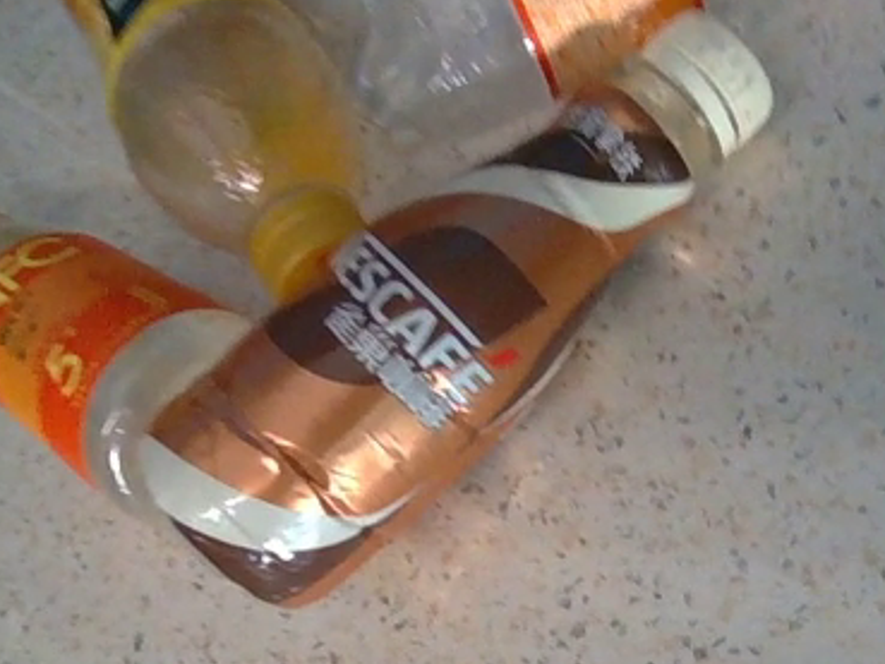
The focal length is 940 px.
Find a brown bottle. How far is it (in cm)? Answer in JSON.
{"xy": [372, 389], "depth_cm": 19.3}
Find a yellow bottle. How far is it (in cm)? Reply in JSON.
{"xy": [229, 113], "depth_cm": 24.1}
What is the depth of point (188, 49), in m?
0.245
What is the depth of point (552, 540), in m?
0.226
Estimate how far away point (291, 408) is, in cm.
19.4
